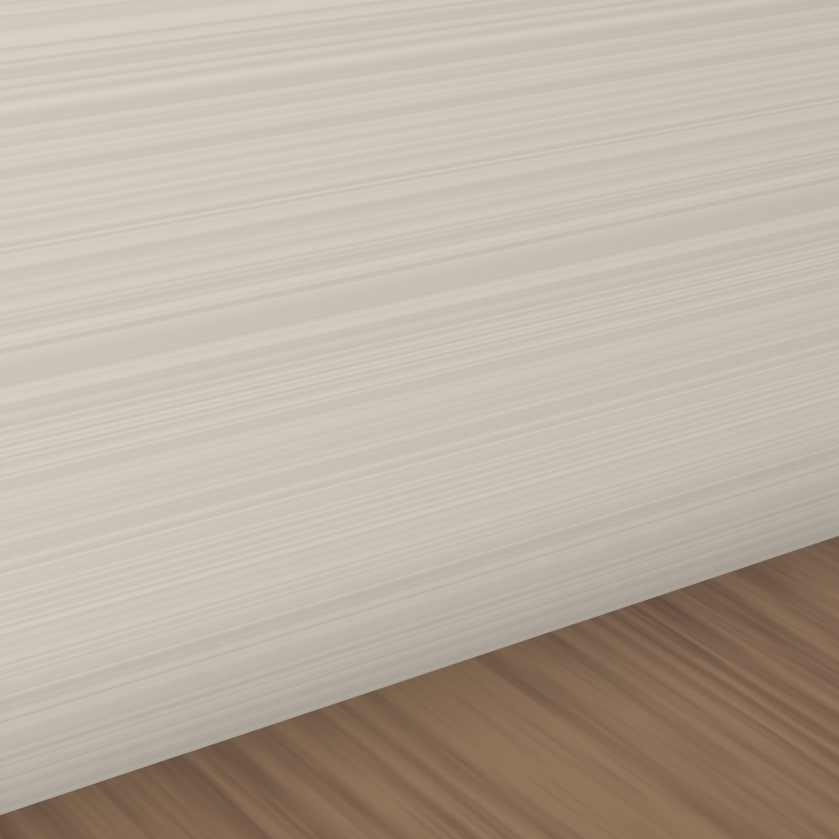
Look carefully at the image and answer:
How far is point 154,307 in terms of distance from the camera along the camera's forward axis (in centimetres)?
43.2

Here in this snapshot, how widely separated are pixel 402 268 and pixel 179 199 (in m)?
0.055

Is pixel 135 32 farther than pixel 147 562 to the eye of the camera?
No

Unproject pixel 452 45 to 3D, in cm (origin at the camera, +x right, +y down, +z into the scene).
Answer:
(0.6, -7.0, 45.6)

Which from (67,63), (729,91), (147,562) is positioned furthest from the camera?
(729,91)

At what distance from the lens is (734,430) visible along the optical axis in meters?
0.542

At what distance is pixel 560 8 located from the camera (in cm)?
47.0

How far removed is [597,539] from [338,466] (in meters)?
0.078

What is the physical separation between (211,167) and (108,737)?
0.358 feet

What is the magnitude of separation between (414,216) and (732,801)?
126 mm

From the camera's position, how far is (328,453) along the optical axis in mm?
469

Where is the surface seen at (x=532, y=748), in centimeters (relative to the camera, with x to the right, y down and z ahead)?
(2.2, 6.4, 47.7)

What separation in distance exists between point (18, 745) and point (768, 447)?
0.193 metres

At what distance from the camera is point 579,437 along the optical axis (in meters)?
0.511

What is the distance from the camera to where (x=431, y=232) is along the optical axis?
46.7cm

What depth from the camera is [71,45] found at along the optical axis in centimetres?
40.5

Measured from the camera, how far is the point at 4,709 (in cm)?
43.9

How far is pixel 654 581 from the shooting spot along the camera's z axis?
541mm

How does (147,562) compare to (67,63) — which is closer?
(67,63)

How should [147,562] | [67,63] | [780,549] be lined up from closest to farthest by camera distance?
1. [67,63]
2. [147,562]
3. [780,549]

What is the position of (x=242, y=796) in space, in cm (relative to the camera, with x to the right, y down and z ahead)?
(-3.3, 7.0, 45.6)

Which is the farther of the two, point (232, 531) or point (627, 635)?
point (627, 635)

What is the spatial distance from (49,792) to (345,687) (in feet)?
0.223
